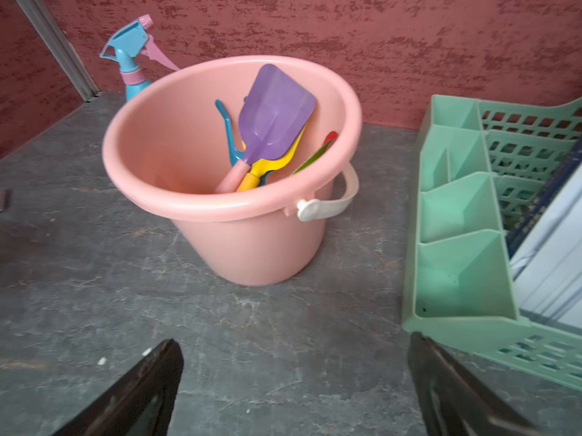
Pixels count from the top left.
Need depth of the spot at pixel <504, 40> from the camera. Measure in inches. 14.5 inches
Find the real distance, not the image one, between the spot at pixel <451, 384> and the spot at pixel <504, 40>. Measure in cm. 50.6 centimetres
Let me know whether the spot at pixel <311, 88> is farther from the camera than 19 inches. no
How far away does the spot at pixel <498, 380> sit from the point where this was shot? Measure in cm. 24.1 centimetres
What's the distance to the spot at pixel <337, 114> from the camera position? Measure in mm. 236 millimetres
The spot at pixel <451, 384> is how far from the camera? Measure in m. 0.073 metres
